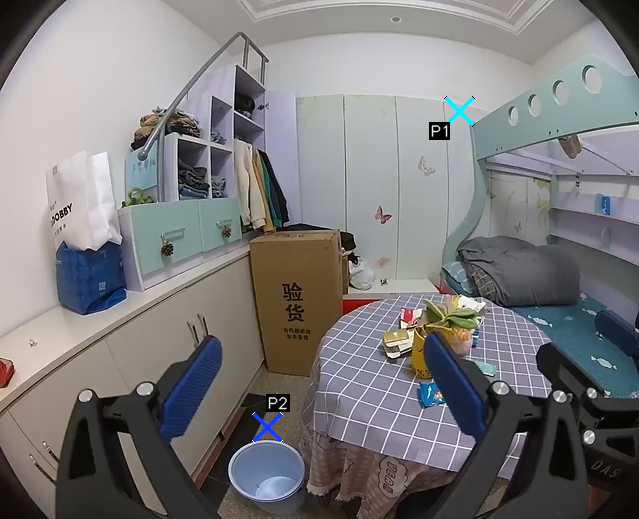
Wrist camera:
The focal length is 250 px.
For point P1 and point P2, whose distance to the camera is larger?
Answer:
point P1
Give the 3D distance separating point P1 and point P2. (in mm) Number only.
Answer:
2488
